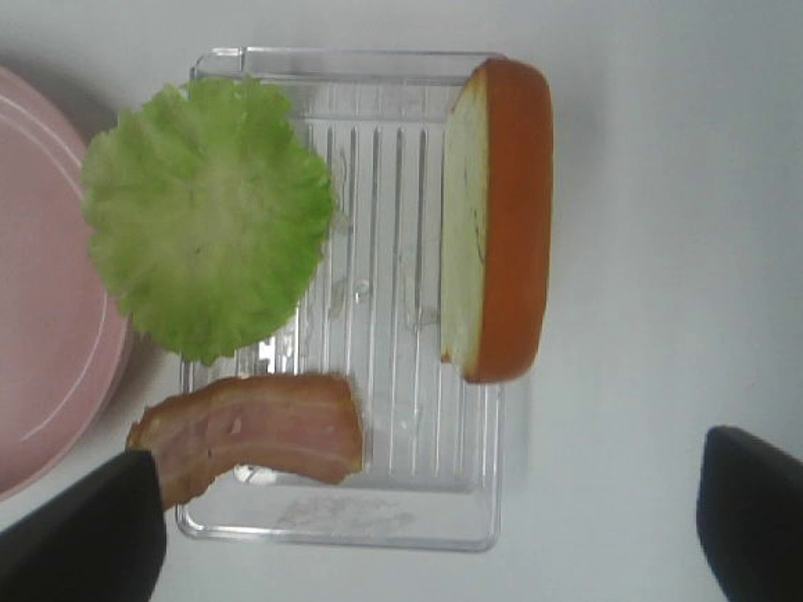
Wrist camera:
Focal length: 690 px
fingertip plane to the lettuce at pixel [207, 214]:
18.0 centimeters
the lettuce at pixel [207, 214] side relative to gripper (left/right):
left
